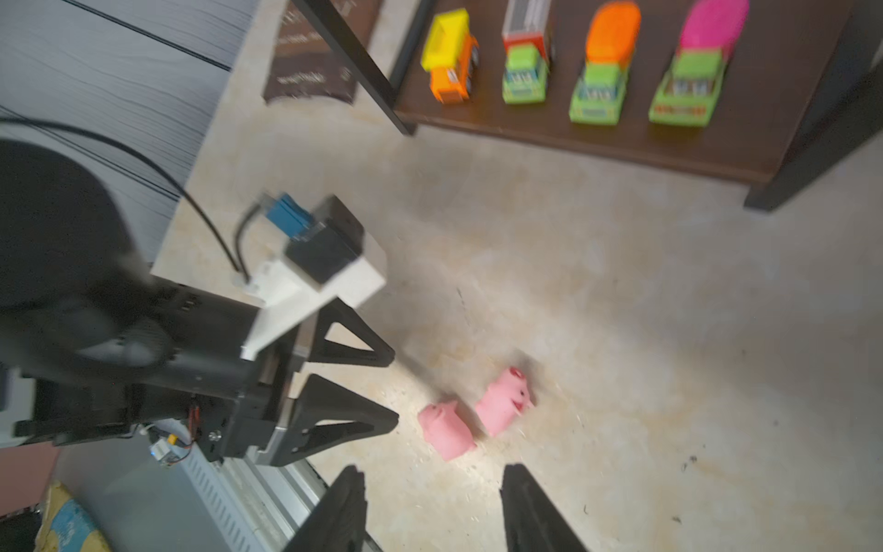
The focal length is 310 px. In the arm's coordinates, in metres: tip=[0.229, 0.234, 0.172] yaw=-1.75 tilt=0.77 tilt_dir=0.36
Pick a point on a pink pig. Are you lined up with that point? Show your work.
Pink pig: pixel (504, 401)
Going straight down, the gripper lands at: (536, 397)
Offset right in the picture ≈ -0.018 m
Offset up in the picture ≈ 0.000 m
Picture right, in the arm's axes = (cos(yaw), sin(yaw)) = (cos(-1.75), sin(-1.75)) = (-0.178, -0.984)
Picture up, in the arm's axes = (-sin(yaw), cos(yaw)) = (0.984, -0.178)
Move = offset right × picture right + offset up × picture up = -0.018 × (-0.178, -0.984) + 0.000 × (0.984, -0.178) = (0.003, 0.018) m
Target = tip + move = (0.229, 0.234) + (0.003, 0.018) = (0.232, 0.252) m
Length of the move = √(0.003² + 0.018²) = 0.018 m
Lined up (within 0.02 m)? 0.018 < 0.02, so yes
